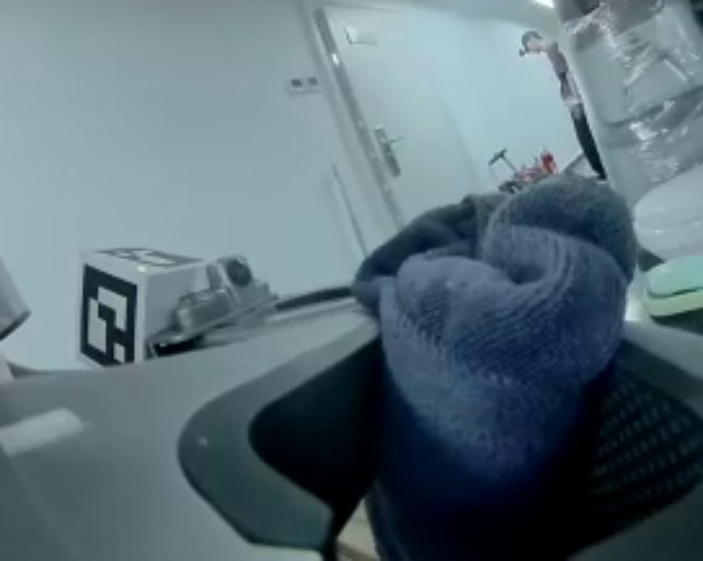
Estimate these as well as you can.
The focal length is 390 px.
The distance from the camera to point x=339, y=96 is 2.16 m.
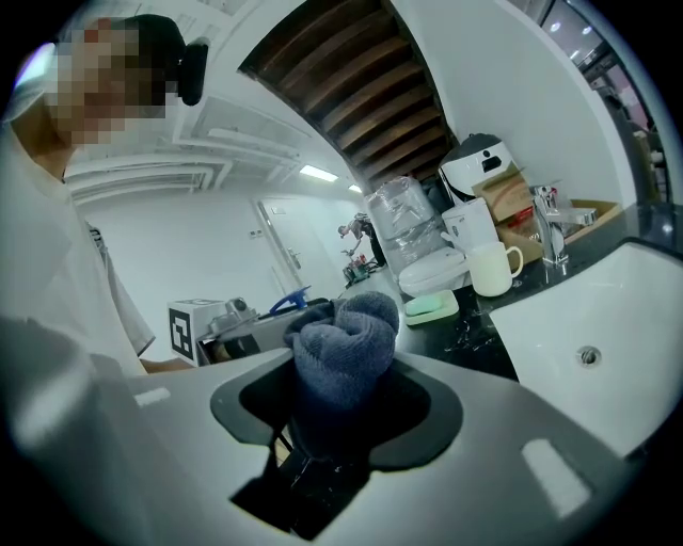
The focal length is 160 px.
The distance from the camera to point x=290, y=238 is 2.37 m.
